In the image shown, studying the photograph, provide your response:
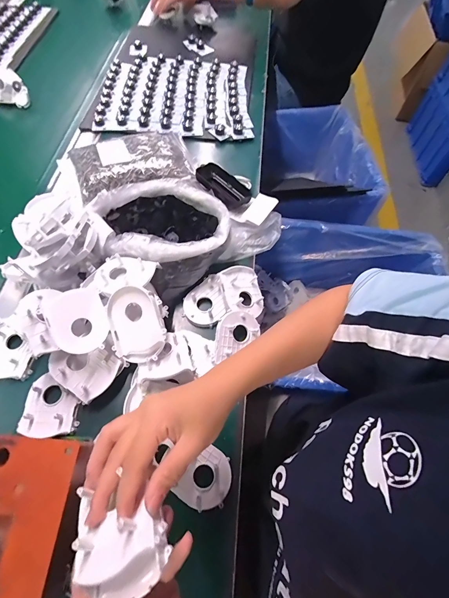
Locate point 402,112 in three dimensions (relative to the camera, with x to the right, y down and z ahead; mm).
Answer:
(992, -1035, 1642)

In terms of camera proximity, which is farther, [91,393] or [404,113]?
[404,113]

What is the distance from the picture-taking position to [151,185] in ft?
1.494

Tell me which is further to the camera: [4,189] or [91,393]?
[4,189]

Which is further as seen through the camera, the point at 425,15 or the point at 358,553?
the point at 425,15

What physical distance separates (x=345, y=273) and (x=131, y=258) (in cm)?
66.5

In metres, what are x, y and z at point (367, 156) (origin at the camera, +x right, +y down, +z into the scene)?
(0.408, -0.407, 0.845)

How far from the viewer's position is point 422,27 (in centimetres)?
164.0

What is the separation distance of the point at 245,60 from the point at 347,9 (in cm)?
47.1

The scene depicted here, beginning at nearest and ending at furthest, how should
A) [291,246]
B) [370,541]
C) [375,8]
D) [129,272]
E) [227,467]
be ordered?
[370,541] → [227,467] → [129,272] → [291,246] → [375,8]

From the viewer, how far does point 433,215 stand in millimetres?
1641

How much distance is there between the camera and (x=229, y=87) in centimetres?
68.8

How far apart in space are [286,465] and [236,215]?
375 millimetres

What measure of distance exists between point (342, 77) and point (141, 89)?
0.887 m

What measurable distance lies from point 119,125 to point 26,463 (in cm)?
62.9

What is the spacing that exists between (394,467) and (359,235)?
2.011 ft

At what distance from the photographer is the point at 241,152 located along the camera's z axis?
0.615 meters

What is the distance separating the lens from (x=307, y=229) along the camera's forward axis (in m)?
0.731

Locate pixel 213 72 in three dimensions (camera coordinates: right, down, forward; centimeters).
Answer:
(-2.6, -54.4, 70.7)

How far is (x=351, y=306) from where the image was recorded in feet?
1.045

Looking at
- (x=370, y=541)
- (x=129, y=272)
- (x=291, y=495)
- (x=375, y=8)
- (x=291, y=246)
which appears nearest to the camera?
(x=370, y=541)

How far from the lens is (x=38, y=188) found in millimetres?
824

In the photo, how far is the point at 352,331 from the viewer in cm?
29.8
